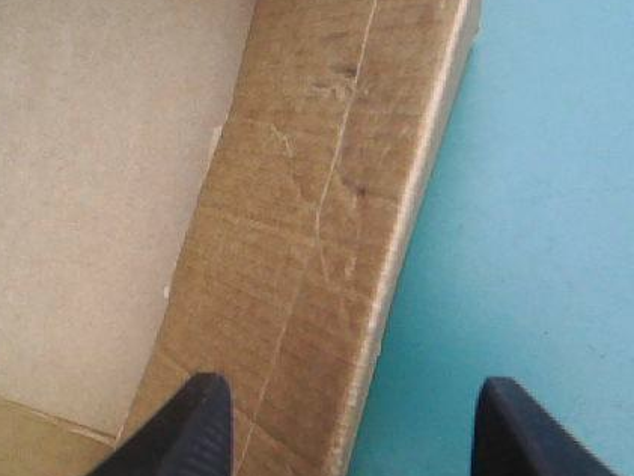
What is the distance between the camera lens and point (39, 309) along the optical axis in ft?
0.910

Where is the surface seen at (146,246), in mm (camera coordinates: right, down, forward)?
(-62, 3, 275)

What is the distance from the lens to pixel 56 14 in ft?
0.940

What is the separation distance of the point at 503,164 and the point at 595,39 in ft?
0.182

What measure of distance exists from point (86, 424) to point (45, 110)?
0.117m

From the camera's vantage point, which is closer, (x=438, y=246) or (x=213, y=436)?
(x=213, y=436)

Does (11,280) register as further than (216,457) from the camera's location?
Yes

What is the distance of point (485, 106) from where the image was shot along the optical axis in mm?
267

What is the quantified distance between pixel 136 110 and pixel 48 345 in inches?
3.61

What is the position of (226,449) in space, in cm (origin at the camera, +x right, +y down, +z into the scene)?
(-1.4, 3.3, 11.6)

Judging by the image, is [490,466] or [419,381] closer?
[490,466]

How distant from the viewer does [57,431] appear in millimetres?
265

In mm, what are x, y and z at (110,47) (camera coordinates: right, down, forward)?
(-77, -71, 283)

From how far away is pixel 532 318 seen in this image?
259mm

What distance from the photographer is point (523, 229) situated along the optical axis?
0.262m

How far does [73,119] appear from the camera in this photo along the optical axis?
28.2 cm

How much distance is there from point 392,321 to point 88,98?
0.460 feet

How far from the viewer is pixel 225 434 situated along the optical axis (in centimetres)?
11.4

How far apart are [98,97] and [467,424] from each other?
0.180 m

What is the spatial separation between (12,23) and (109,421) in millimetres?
153

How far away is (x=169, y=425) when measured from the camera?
9.9 cm
